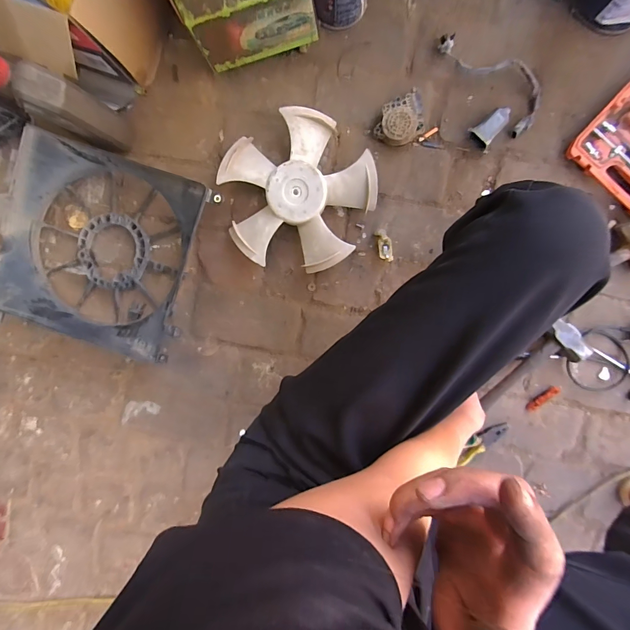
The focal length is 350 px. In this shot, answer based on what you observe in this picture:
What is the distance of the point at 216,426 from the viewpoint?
0.81 m

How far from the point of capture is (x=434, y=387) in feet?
1.06

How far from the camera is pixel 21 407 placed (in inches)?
32.58

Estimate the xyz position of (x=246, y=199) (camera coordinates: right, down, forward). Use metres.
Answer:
(-0.144, -0.243, 0.738)

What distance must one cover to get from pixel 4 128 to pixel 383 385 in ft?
3.01

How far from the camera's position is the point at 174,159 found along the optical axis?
2.421 feet

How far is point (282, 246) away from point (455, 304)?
50.1 cm

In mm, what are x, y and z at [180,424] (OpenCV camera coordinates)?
(-311, 254, 815)

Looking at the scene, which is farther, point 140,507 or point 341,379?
point 140,507

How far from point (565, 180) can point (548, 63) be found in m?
0.22

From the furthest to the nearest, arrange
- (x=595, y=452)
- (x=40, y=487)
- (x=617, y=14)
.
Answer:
(x=40, y=487) → (x=595, y=452) → (x=617, y=14)

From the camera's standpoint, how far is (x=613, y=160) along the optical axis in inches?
26.39

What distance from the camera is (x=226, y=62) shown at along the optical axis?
0.68 m

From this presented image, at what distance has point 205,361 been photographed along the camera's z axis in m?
0.79

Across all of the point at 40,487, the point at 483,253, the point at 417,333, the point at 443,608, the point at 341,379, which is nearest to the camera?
the point at 443,608

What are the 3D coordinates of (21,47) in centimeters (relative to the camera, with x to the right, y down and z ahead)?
(-50.8, -46.3, 61.0)

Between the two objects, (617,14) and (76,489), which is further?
(76,489)

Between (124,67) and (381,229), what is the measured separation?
584 mm

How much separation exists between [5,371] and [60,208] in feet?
1.33

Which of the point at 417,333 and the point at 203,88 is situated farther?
the point at 203,88

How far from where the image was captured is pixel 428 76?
2.282ft

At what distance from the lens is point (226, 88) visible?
0.72 metres

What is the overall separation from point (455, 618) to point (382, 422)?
16.8 cm
